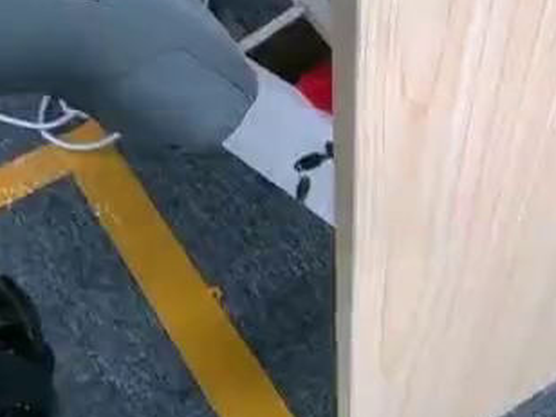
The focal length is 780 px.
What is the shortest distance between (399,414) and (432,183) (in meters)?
0.26

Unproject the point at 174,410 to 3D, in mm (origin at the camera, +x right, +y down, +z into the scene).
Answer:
(-101, 196, 737)

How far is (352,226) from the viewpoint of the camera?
0.33 meters

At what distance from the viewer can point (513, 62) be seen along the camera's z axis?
0.31 meters

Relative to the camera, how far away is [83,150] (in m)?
0.94

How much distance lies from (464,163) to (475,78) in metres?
0.05

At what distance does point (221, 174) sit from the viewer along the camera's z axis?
920 millimetres

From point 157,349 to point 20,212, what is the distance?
0.24m

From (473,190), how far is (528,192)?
4.9 cm

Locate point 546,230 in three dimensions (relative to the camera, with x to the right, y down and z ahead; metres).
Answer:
(0.154, 0.013, 0.454)

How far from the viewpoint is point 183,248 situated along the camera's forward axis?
854 mm

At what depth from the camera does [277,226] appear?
0.87 m

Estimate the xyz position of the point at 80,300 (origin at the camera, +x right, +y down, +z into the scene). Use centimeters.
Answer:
(-20.9, 9.8, 81.4)

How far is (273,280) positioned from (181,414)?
6.94 inches

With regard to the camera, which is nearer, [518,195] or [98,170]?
[518,195]

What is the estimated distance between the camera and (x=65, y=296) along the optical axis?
818mm

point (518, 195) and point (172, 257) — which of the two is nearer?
point (518, 195)

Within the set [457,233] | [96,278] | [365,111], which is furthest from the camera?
[96,278]

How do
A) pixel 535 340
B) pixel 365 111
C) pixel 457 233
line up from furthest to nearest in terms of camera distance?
pixel 535 340, pixel 457 233, pixel 365 111

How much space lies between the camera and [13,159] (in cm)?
93.7

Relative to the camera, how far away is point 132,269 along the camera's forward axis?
0.84 meters

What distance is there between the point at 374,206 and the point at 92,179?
640 millimetres
